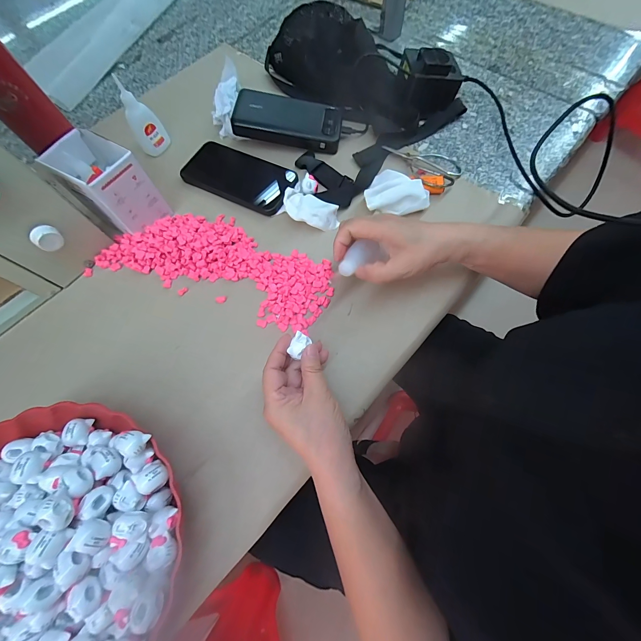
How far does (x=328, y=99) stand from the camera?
47.8 cm

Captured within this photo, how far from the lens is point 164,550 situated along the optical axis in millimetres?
242

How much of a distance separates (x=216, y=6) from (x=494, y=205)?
0.711 meters

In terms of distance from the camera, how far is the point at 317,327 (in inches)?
13.75

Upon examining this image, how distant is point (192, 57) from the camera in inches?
22.00

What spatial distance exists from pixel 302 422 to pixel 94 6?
96.0 cm

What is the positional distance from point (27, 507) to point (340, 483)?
0.260 metres

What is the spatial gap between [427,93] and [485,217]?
8.03 inches

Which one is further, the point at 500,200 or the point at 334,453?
the point at 500,200

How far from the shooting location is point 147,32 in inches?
23.33

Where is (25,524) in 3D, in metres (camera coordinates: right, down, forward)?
(-0.234, 0.162, 0.237)

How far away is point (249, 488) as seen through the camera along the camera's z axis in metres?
0.287

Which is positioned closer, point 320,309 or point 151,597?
point 151,597

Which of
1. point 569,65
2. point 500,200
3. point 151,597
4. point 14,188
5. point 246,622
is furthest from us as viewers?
point 246,622

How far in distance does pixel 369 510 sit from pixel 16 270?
1.474ft

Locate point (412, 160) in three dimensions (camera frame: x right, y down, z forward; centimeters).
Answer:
(13.2, -22.7, 42.6)

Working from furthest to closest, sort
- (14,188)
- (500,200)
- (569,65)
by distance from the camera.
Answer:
(569,65)
(500,200)
(14,188)

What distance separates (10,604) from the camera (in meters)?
0.222

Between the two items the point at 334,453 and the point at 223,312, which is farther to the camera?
the point at 223,312

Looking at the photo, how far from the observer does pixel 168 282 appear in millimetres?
381

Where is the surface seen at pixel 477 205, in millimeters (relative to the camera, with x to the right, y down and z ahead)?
(214, -156, 407)

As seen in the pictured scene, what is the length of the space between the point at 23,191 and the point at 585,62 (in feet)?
2.780

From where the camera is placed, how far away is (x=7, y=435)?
288 mm
